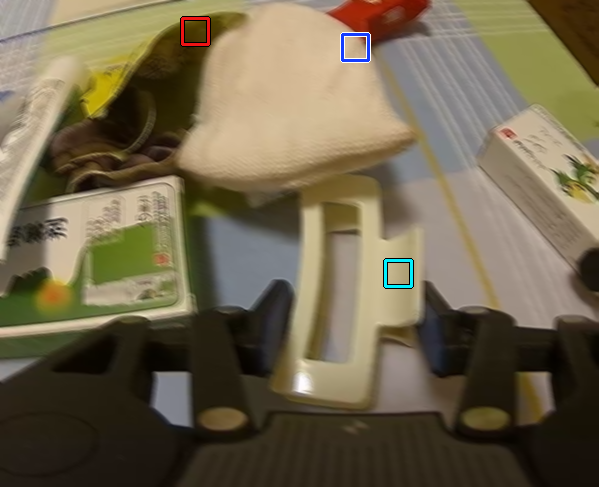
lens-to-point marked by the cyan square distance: 6.0 inches
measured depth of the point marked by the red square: 6.5 inches
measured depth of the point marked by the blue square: 6.0 inches
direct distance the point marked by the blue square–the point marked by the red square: 2.6 inches
